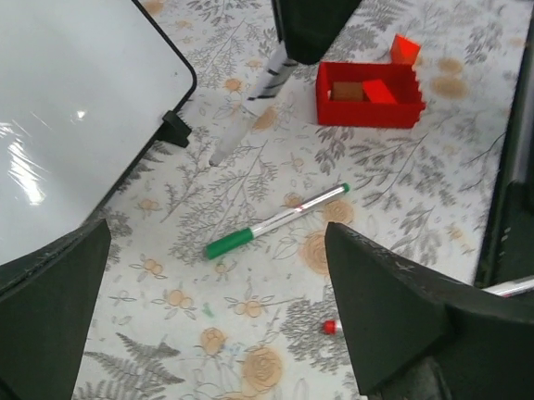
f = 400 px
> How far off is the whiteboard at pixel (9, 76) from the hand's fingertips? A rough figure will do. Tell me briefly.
246 mm, roughly.
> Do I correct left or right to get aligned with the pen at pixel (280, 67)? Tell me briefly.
My answer: right.
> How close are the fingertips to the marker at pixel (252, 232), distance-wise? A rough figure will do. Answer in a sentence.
It's 185 mm.
